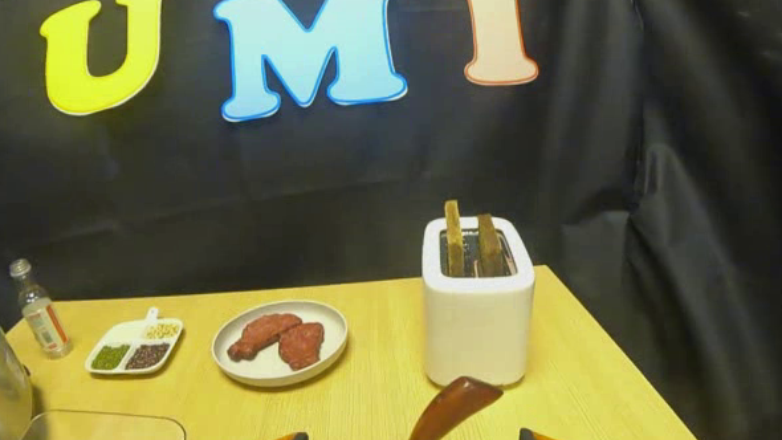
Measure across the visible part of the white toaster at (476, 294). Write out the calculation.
Actual size ≈ 11.8 cm
Opposite edges: (423, 294), (533, 294)
Apparent size = 533 - 423 = 110 px
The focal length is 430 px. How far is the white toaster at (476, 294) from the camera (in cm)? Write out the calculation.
Depth = focal length · actual size / apparent size = 430 · 11.8 / 110 = 46.1 cm
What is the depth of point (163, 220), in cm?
77.1
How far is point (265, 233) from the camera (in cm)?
83.1
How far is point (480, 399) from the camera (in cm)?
25.2
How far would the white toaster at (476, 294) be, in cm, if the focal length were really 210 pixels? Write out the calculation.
Depth = focal length · actual size / apparent size = 210 · 11.8 / 110 = 22.5 cm
